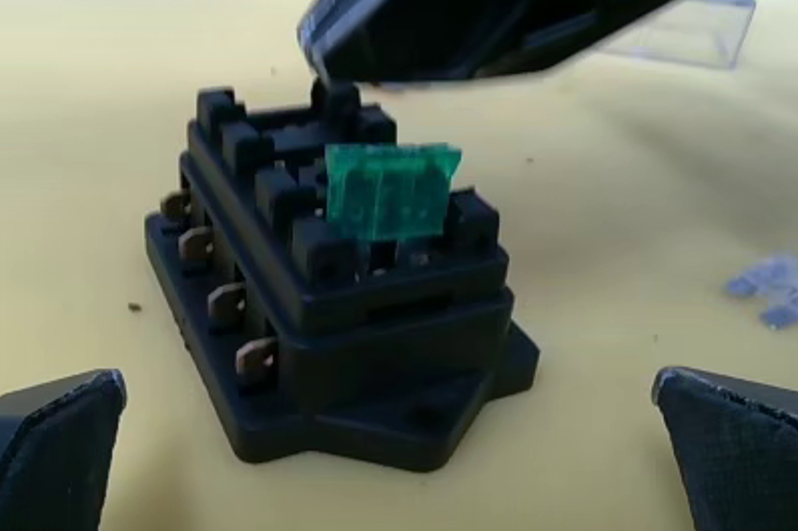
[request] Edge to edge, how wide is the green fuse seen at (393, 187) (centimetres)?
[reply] 1.8
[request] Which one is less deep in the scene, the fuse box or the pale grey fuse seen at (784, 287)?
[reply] fuse box
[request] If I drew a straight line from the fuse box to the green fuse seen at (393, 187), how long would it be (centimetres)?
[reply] 1.8
